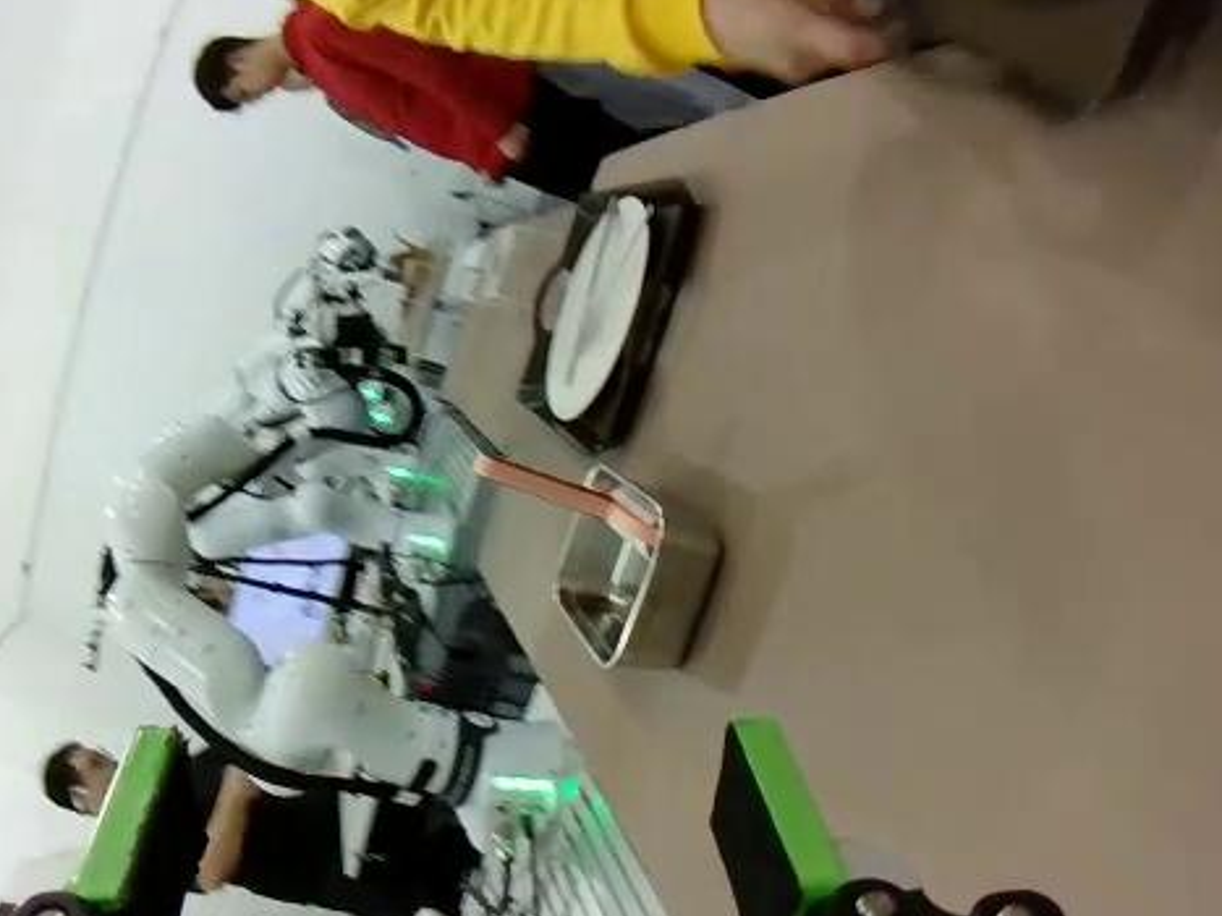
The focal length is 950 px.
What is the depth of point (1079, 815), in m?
0.314
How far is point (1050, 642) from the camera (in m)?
0.358
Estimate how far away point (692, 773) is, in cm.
62.6
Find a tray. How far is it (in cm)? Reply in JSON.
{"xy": [605, 425], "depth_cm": 93.7}
